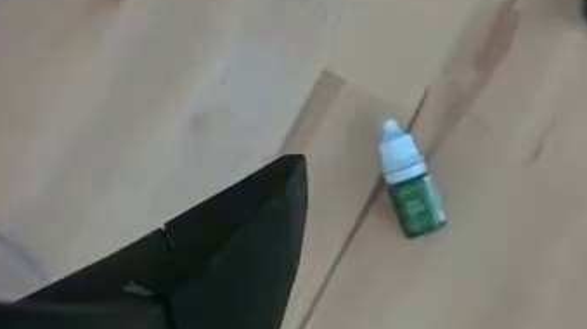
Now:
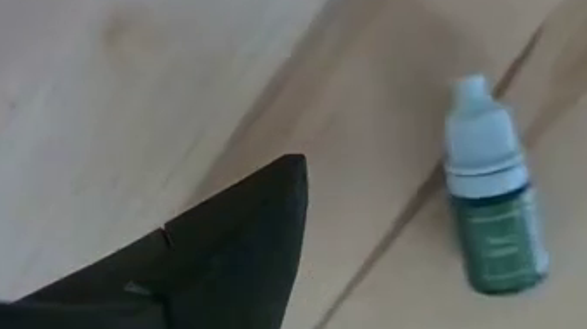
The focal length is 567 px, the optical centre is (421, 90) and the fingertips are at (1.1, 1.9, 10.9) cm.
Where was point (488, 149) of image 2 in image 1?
[401, 155]
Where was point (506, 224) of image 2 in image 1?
[416, 193]
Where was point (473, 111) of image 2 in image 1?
[391, 136]
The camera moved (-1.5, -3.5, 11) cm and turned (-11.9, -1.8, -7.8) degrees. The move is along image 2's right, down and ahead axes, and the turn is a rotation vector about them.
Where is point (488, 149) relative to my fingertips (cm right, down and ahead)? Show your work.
Same point in image 1: (401, 155)
Lens distortion: small
Without the rotation = (401, 155) rotated by (11.9, 1.8, 7.8) degrees = (418, 35)
Disparity in y = 35 - 149 = -114 px
Pixels from centre = 35 - 90 = -55 px
Depth = (focal length × move down - pixels from centre × move ahead) / disparity = (567 × (-3.5) - (-55) × 11) / (-114) = (-1984.5 - (-605)) / (-114) = -1379.5 / (-114) = 12.1 cm
Right of the camera = (x - centre x) × depth / focal length = (488 - 421) × 12.1 / 567 = 1.4 cm
Down from the camera = (y - centre y) × depth / focal length = (149 - 90) × 12.1 / 567 = 1.3 cm
Offset = (right, down, depth) - fingertips = (1.4, 1.3, 12.1) - (1.1, 1.9, 10.9) = (0.3, -0.6, 1.2) cm
Between the fingers? maybe
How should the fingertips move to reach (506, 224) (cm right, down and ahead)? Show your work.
Same point in image 1: (416, 193)
Lens distortion: small
Without the rotation = (416, 193) rotated by (11.9, 1.8, 7.8) degrees = (428, 74)
Disparity in y = 74 - 224 = -150 px
Pixels from centre = 74 - 90 = -16 px
Depth = (focal length × move down - pixels from centre × move ahead) / disparity = (567 × (-3.5) - (-16) × 11) / (-150) = (-1984.5 - (-176)) / (-150) = -1808.5 / (-150) = 12.1 cm
Right of the camera = (x - centre x) × depth / focal length = (506 - 421) × 12.1 / 567 = 1.8 cm
Down from the camera = (y - centre y) × depth / focal length = (224 - 90) × 12.1 / 567 = 2.9 cm
Offset = (right, down, depth) - fingertips = (1.8, 2.9, 12.1) - (1.1, 1.9, 10.9) = (0.7, 1.0, 1.2) cm
Between the fingers? maybe
